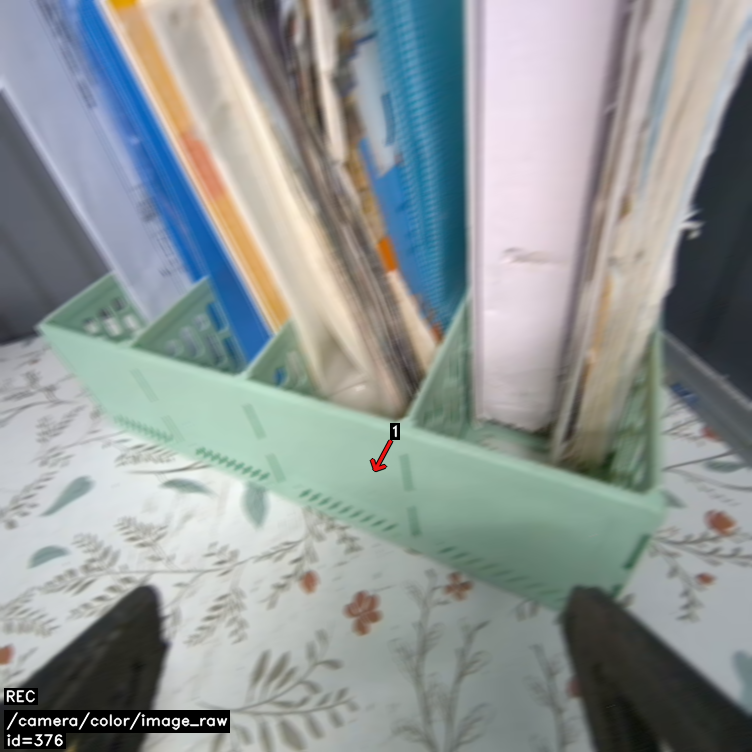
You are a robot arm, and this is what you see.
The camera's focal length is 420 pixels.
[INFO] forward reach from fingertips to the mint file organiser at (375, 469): 8.3 cm
